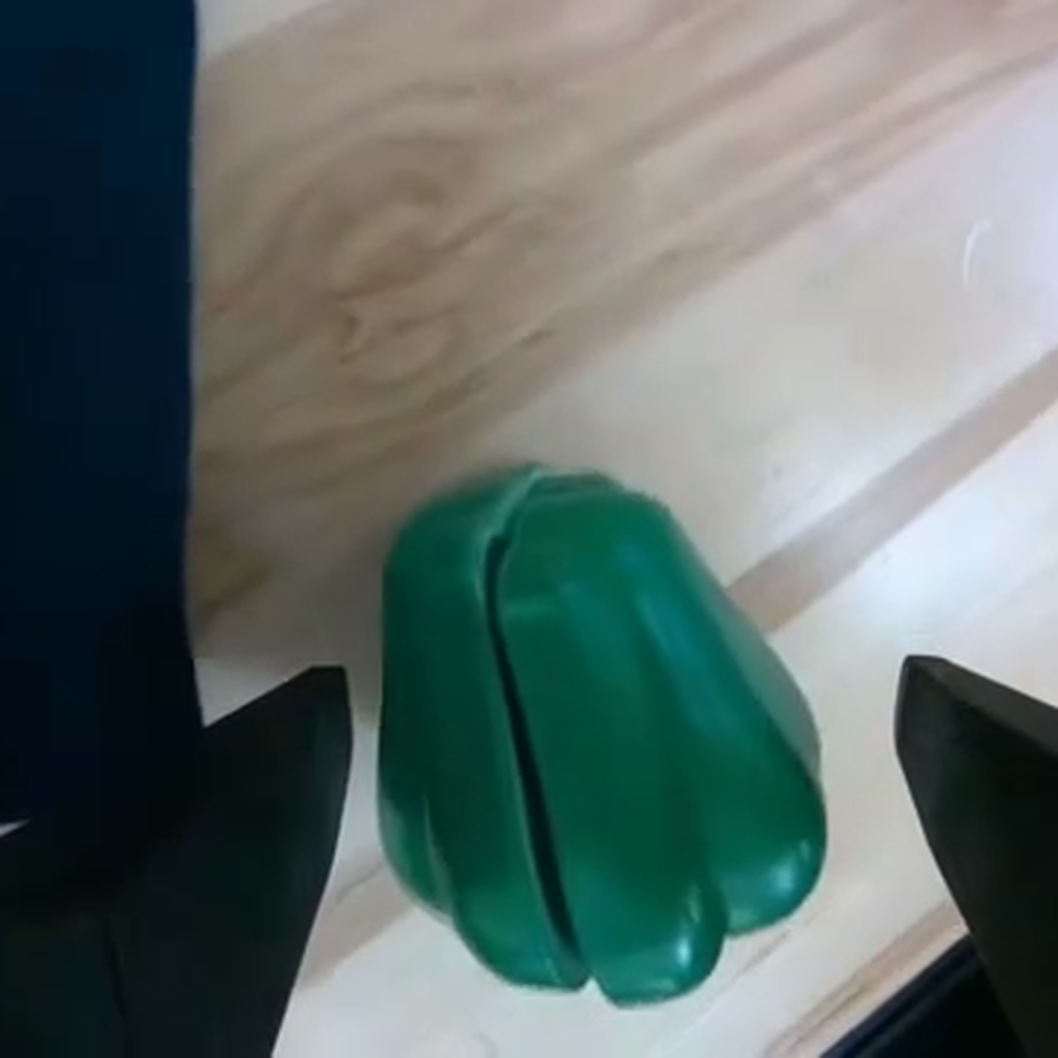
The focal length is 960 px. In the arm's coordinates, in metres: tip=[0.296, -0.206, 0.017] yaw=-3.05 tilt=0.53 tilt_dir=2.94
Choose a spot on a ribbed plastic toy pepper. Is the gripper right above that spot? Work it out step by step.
Ribbed plastic toy pepper: pixel (589, 745)
Spot straight below the gripper: (620, 705)
Error right in the picture ≈ -0.014 m
Error up in the picture ≈ 0.011 m (measured parallel to the ground, though from here the point appears below the landing spot)
Picture right, in the arm's axes = (cos(yaw), sin(yaw)) = (cos(-3.05), sin(-3.05)) = (-0.996, -0.091)
Picture up, in the arm's axes = (-sin(yaw), cos(yaw)) = (0.091, -0.996)
Move = error right × picture right + error up × picture up = -0.014 × (-0.996, -0.091) + 0.011 × (0.091, -0.996) = (0.015, -0.010) m
Target = tip + move = (0.296, -0.206) + (0.015, -0.010) = (0.311, -0.216) m
Length of the move = √(0.015² + (-0.010)²) = 0.018 m
Lined up (within 0.02 m)? 0.018 < 0.02, so yes
